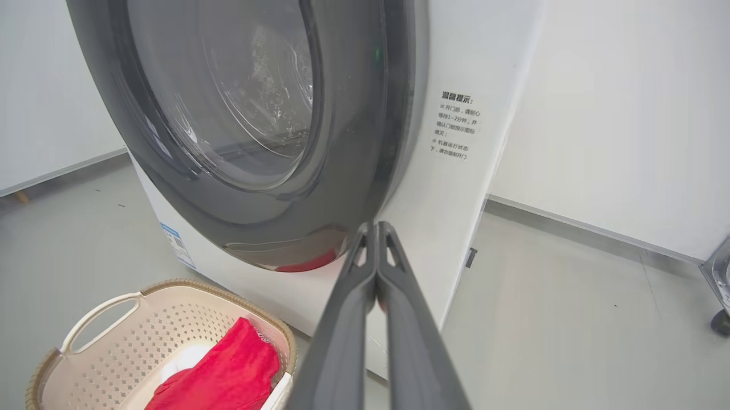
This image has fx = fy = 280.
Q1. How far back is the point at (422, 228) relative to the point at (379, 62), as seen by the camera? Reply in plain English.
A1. I'd say 3.7 inches.

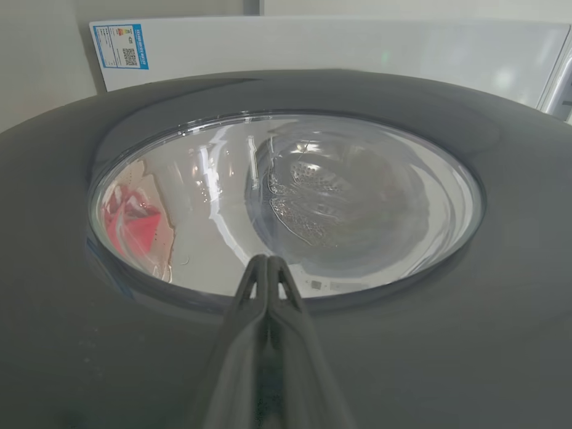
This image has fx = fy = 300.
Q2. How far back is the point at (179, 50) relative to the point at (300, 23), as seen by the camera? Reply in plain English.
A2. I'd say 2.4 inches.

